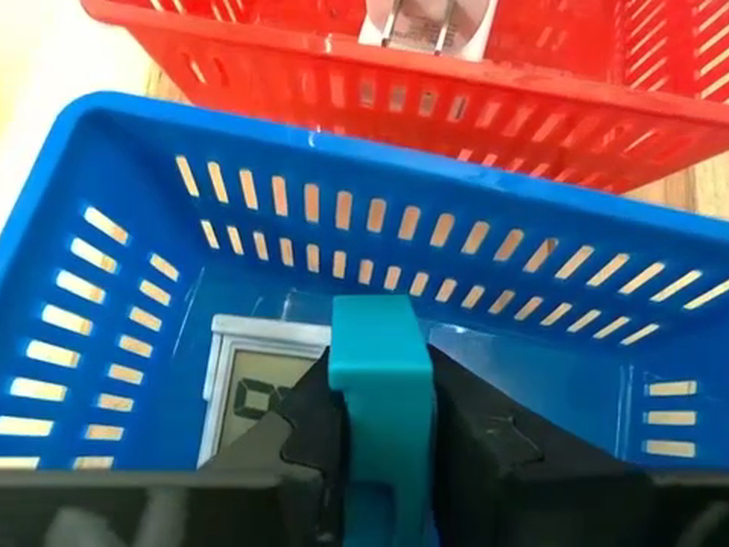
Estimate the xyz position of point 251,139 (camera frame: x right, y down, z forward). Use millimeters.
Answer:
(-21, -25, 89)

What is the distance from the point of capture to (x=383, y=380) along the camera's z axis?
0.246ft

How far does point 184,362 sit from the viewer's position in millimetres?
130

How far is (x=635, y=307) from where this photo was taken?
0.114 meters

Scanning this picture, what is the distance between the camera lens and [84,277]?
3.73 inches

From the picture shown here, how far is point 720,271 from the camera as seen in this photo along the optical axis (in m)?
0.096

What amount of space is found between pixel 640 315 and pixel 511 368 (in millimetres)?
34

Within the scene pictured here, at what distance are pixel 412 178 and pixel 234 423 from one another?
0.071 meters

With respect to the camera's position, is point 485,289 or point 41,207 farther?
point 485,289

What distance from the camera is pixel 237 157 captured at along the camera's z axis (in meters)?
0.094

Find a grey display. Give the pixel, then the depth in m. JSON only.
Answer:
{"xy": [245, 398], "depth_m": 0.118}

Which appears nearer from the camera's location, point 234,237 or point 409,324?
point 409,324

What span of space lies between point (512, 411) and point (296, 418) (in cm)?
3.2

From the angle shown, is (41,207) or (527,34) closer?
(41,207)

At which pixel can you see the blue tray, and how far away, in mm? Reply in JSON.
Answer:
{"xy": [75, 289], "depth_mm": 97}

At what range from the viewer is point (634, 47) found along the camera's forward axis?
0.529 feet

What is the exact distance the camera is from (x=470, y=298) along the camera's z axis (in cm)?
12.8

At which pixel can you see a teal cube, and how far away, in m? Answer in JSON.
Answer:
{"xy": [377, 379], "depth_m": 0.075}

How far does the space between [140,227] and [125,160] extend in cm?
1.7

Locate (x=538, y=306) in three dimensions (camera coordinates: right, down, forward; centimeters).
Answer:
(4.2, 0.8, 12.2)
